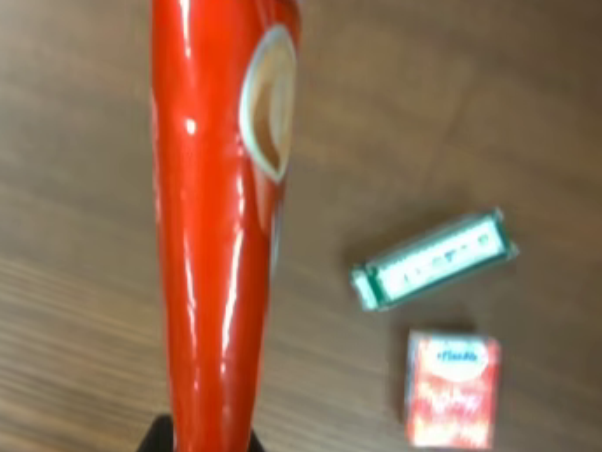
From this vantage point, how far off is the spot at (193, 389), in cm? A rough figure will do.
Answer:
6 cm or so.
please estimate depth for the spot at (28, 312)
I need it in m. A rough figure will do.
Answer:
Approximately 0.36 m.
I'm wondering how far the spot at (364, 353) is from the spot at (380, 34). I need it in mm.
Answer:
Best guess: 219 mm.
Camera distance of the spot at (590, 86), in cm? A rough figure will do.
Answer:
Somewhere near 43 cm.
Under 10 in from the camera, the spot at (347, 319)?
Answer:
no
